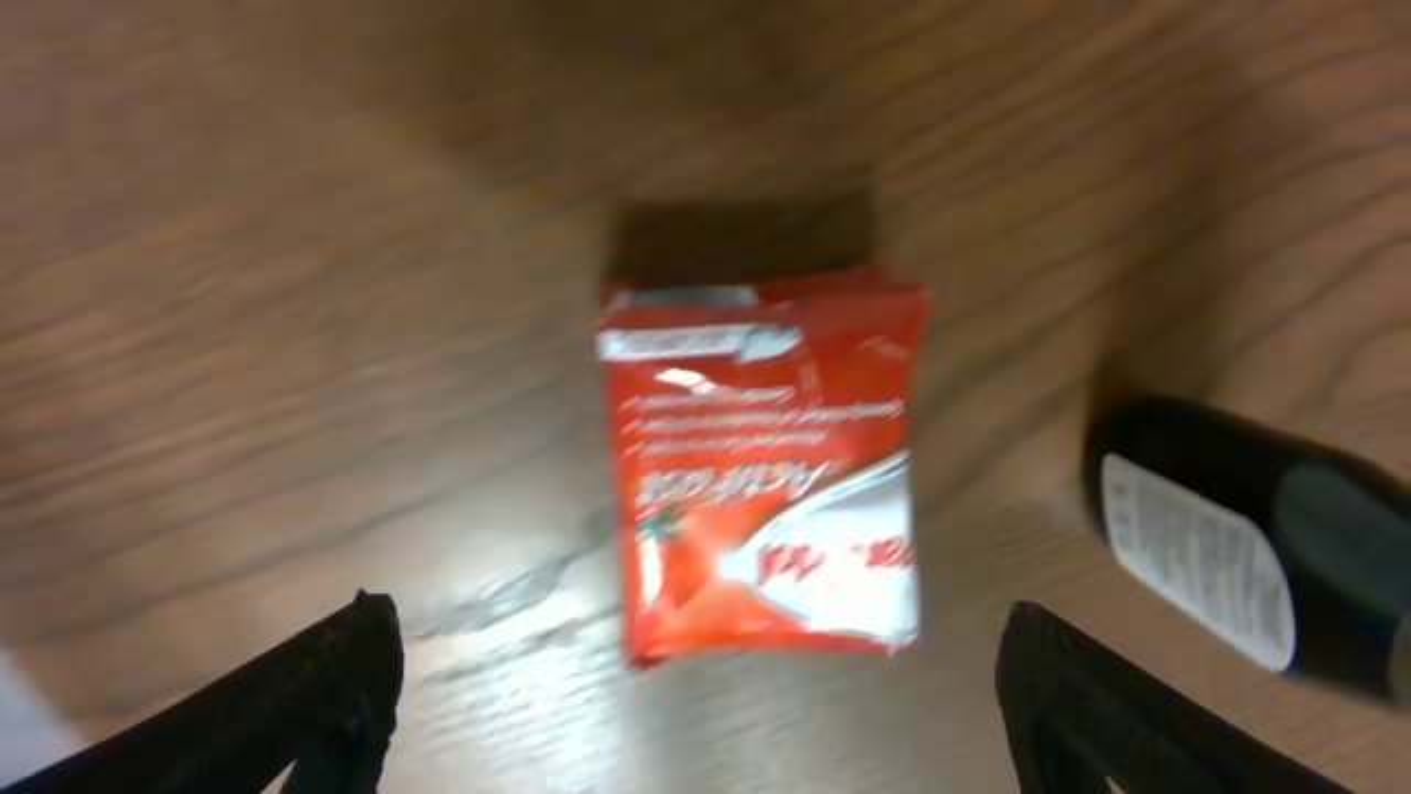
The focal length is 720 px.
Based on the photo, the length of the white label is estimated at 5.3 centimeters.
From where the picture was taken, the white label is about 14.4 centimeters away.
